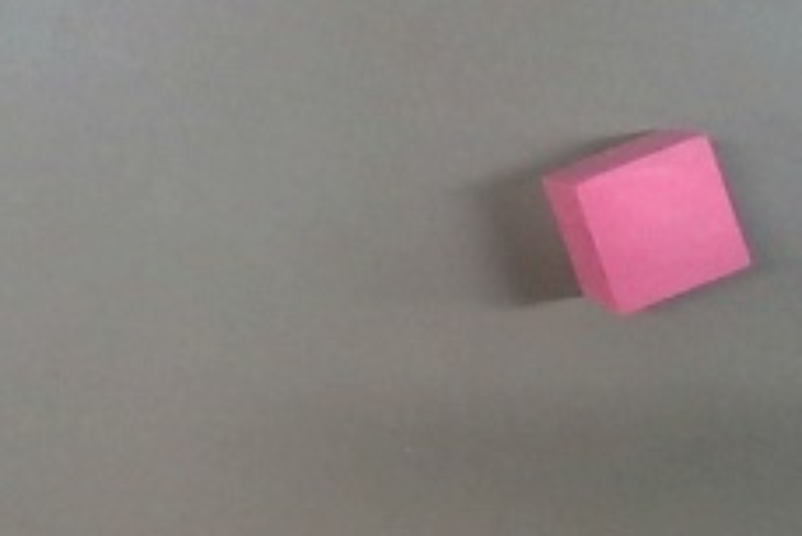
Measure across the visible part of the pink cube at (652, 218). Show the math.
Real size ≈ 6.7 cm
Edges: (570, 248), (725, 192)
Apparent size = √((725 − 570)² + (248 − 192)²) = 165 px
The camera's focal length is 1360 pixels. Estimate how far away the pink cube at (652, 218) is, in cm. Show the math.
Distance = focal length × real size / apparent size = 1360 × 6.7 / 165 = 55.2 cm
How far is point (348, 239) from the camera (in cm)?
62.1
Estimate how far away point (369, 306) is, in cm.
62.4
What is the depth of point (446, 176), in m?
0.619
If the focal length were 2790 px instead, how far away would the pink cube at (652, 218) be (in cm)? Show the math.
Distance = focal length × real size / apparent size = 2790 × 6.7 / 165 = 113.3 cm
